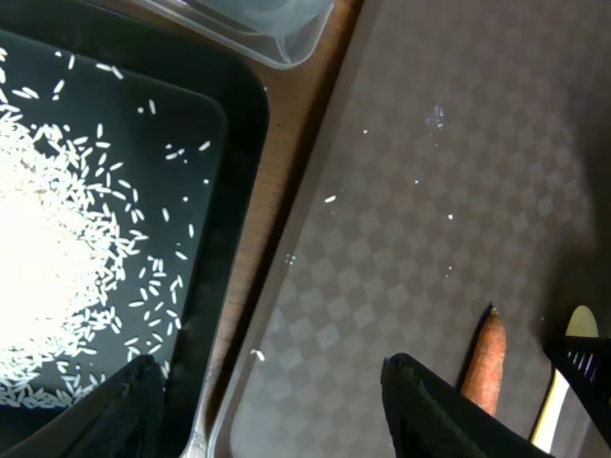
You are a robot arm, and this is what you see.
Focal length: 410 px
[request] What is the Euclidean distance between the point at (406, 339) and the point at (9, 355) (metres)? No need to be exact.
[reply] About 0.22 metres
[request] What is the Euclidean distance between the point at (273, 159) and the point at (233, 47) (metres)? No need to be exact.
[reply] About 0.06 metres
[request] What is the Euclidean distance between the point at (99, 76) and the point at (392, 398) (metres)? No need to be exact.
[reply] About 0.18 metres
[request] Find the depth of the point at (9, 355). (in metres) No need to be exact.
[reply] About 0.18 metres
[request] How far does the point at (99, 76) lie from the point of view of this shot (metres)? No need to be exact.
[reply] About 0.18 metres
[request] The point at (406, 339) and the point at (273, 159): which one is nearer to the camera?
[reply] The point at (273, 159)
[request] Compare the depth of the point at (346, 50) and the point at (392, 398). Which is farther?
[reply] The point at (346, 50)
